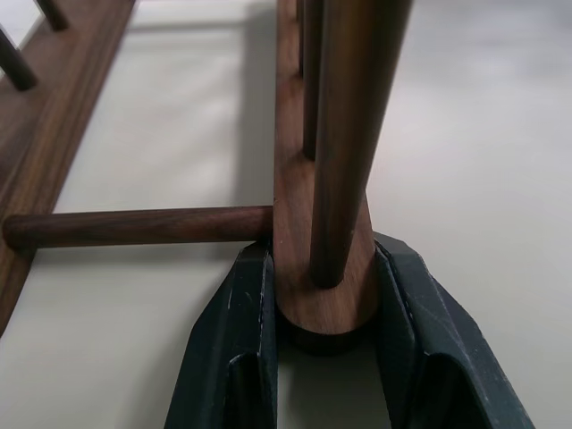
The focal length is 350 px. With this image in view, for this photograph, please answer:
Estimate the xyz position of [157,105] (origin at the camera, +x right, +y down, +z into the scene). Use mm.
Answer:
(-58, -49, 157)

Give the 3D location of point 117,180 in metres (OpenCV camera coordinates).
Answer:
(-0.063, -0.013, 0.131)

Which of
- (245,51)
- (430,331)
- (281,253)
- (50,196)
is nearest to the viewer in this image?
(430,331)

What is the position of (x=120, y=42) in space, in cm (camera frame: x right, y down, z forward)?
(-8.9, -9.4, 18.8)

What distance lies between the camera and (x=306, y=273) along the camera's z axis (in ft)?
0.264

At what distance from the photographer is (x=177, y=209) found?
3.82 inches

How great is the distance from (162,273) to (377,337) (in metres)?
0.064

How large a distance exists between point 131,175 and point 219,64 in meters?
0.076

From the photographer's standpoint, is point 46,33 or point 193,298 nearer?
point 193,298

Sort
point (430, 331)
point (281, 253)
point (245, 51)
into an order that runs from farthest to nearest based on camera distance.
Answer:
point (245, 51) → point (281, 253) → point (430, 331)

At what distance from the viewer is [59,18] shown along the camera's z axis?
157 millimetres

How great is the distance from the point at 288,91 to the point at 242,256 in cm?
6.7

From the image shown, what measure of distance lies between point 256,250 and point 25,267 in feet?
0.246

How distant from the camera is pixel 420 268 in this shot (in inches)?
2.86

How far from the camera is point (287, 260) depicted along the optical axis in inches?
3.27

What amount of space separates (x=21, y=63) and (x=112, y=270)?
0.089 meters

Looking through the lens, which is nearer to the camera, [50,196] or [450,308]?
[450,308]

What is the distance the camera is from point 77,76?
0.467ft

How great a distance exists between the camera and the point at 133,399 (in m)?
0.086

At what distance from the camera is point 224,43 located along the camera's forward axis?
185mm

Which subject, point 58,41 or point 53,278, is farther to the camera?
point 58,41

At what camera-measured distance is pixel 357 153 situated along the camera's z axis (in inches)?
2.10
